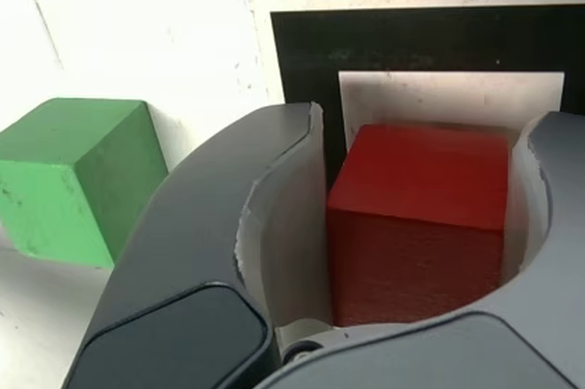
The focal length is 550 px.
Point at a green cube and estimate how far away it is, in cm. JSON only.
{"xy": [70, 174], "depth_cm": 15.5}
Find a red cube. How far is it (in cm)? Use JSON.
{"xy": [419, 193], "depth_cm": 12.5}
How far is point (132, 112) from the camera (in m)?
0.18
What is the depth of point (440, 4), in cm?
14.1
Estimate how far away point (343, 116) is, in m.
0.17
